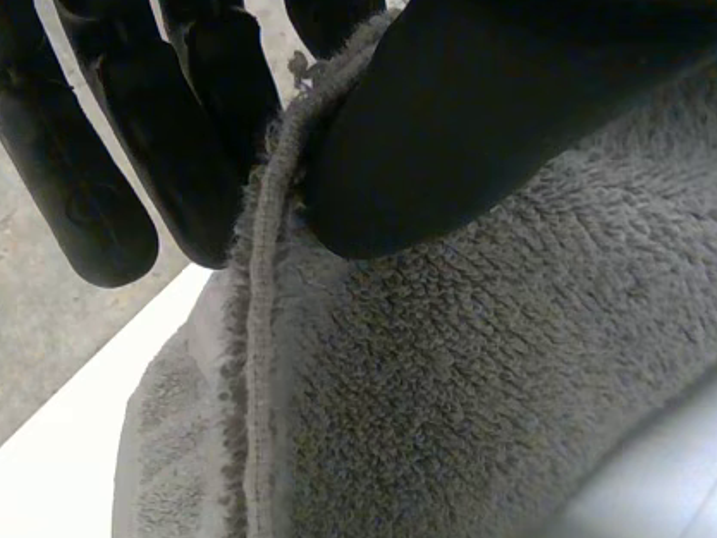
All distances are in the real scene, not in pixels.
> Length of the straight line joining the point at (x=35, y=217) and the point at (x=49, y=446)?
roughly 8.0 in
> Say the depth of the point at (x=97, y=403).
I'd say 20.0 in.
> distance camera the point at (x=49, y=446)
I'd say 19.7 in.
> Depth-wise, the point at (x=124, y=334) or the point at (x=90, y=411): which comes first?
The point at (x=90, y=411), I think.
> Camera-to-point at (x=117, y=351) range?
Roughly 22.6 in.
